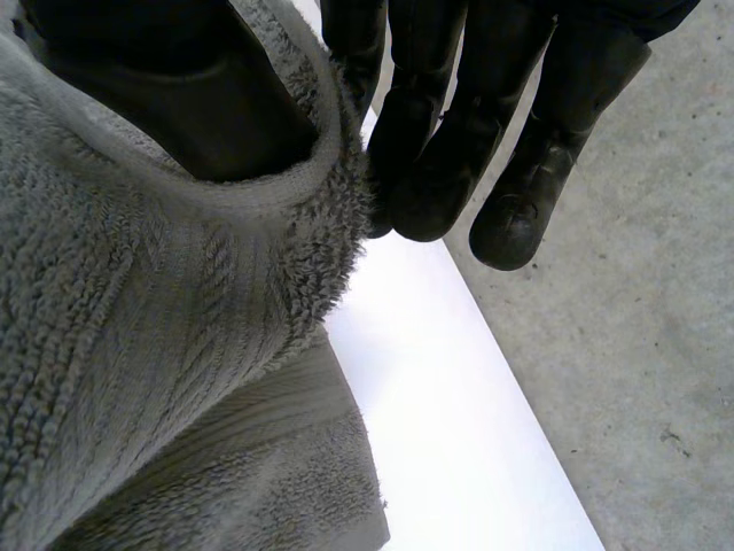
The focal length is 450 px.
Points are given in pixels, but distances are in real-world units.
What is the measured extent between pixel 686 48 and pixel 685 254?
0.19m

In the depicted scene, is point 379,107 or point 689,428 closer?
point 689,428

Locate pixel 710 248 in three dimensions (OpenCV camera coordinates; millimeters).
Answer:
(314, -21, 404)

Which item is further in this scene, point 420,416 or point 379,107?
point 379,107

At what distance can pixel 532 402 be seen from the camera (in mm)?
488

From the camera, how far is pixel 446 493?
327 mm

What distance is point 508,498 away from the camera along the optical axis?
14.82 inches

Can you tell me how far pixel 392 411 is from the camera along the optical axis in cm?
32.8

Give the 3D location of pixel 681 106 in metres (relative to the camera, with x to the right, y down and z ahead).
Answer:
(0.299, -0.155, 0.419)

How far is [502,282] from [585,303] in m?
0.09

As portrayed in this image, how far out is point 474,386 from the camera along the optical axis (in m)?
0.43

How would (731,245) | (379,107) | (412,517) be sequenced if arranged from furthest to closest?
(379,107), (731,245), (412,517)

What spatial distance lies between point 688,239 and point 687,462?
0.20m

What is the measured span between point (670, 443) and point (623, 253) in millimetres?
183

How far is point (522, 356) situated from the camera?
1.627 ft

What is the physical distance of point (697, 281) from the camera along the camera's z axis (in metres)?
0.41

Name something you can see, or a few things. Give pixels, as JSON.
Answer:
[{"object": "towel", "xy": [148, 344]}]

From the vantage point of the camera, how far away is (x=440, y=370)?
0.40 metres
